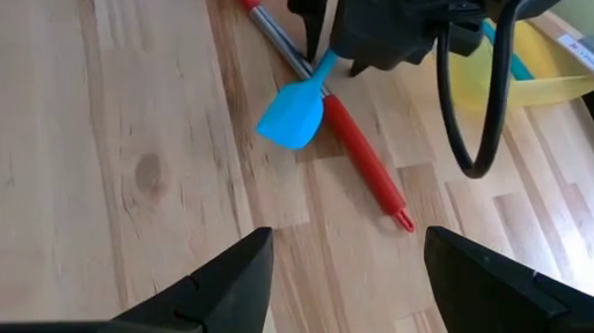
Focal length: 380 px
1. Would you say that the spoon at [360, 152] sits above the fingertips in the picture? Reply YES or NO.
YES.
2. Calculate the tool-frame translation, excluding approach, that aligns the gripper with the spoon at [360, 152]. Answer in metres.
0.02 m right and 0.03 m down.
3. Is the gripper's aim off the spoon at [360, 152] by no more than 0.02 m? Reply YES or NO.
NO.
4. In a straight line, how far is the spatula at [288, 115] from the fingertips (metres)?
Around 0.18 m.
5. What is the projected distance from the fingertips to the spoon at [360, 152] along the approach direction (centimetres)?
Around 20 cm.
